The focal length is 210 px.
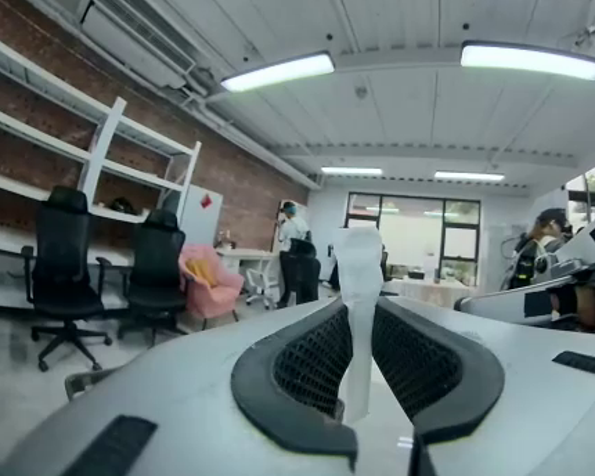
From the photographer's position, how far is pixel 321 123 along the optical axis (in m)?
2.82

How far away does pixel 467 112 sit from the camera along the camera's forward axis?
160.3cm

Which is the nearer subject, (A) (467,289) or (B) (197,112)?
(A) (467,289)

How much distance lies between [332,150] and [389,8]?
2626 millimetres

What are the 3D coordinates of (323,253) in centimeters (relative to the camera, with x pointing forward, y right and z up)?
(532.8, 63.0, -41.1)

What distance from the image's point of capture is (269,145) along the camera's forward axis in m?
4.10

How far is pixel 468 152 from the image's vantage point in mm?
2276

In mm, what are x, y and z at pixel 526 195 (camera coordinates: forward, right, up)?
(2908, 5170, 734)

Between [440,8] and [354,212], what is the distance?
4615mm

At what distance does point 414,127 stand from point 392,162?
1374mm

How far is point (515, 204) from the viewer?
306.7 centimetres

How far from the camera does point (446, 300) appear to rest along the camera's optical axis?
1986mm

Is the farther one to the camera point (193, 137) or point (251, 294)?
point (251, 294)

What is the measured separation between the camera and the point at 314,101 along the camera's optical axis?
2.33 meters

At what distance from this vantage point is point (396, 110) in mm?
2026

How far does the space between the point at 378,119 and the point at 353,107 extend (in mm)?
410

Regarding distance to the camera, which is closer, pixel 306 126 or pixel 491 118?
pixel 491 118

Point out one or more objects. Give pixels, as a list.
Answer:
- straw (357,271)
